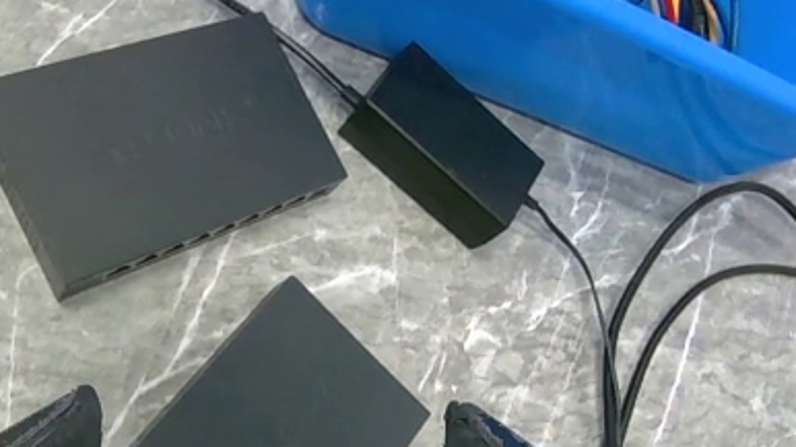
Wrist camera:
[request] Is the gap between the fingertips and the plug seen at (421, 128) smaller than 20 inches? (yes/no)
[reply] yes
